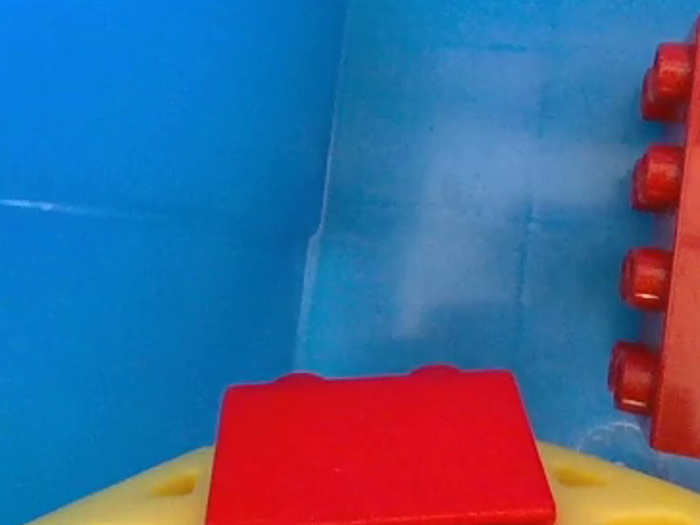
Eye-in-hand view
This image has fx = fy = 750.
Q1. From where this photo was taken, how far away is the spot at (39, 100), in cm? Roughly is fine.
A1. 8

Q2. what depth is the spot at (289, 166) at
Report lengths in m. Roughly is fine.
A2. 0.14

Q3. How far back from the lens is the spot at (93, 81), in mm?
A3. 87

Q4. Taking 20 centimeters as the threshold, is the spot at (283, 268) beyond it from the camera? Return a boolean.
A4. False

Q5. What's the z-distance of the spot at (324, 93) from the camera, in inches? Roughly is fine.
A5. 6

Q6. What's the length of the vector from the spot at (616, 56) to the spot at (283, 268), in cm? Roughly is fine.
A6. 7

